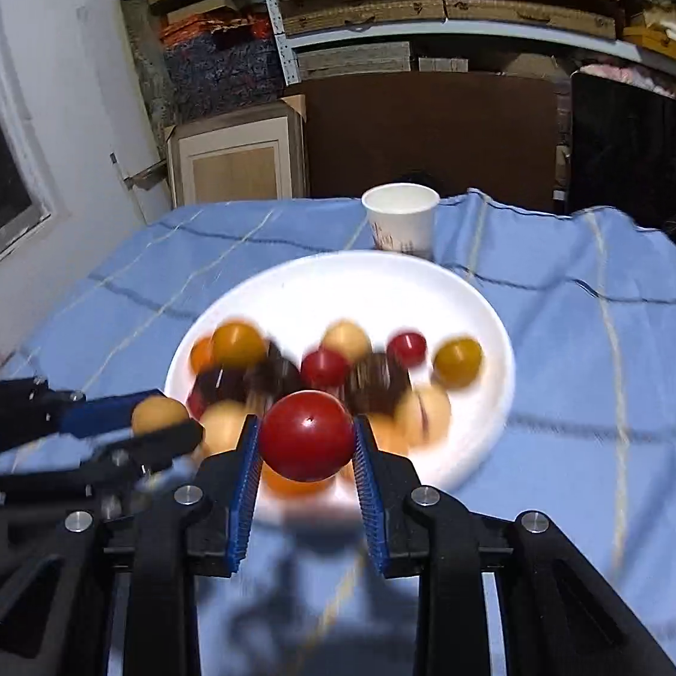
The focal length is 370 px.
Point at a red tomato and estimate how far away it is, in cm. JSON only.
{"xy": [307, 439], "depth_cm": 10.6}
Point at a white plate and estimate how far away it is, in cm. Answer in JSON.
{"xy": [387, 293], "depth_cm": 32.7}
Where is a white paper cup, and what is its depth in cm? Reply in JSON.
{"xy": [397, 209], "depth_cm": 30.7}
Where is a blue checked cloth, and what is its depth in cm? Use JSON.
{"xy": [604, 325], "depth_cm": 25.7}
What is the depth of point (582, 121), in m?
0.67
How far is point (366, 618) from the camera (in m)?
0.15
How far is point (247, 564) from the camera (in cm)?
18.8
